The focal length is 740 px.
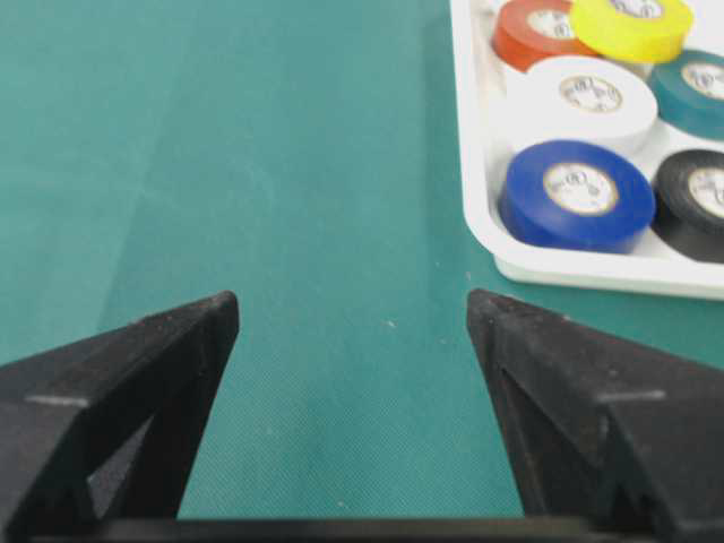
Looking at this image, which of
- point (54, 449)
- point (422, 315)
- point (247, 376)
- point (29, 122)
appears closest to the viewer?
point (54, 449)

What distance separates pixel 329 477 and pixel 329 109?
22.7 cm

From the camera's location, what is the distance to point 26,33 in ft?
1.463

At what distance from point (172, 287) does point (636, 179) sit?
0.777 ft

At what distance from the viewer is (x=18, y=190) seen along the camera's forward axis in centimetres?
36.0

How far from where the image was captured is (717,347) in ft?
1.107

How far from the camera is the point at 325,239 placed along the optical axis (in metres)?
0.358

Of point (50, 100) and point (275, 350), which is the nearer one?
point (275, 350)

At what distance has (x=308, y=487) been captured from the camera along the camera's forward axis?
27.5 cm

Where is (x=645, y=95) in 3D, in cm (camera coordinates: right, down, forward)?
(16.7, -10.8, 42.5)

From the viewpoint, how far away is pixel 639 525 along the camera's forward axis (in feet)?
0.255

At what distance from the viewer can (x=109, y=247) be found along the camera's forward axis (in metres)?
0.342

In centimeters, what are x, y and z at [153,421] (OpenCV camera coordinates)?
(-3.5, 2.4, 12.8)

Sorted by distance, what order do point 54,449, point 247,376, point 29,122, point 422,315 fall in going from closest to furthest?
point 54,449, point 247,376, point 422,315, point 29,122

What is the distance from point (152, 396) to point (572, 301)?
270 mm

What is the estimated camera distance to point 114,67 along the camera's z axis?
0.431 metres

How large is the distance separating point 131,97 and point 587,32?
27.7 centimetres

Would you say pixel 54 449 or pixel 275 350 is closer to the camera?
pixel 54 449

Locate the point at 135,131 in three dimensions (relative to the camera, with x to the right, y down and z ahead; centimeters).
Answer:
(-11.9, -8.1, 39.6)

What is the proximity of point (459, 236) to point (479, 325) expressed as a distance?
225mm

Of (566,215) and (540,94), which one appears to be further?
(540,94)

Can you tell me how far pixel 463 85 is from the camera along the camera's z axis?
0.380 metres

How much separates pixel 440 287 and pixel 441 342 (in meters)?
0.031
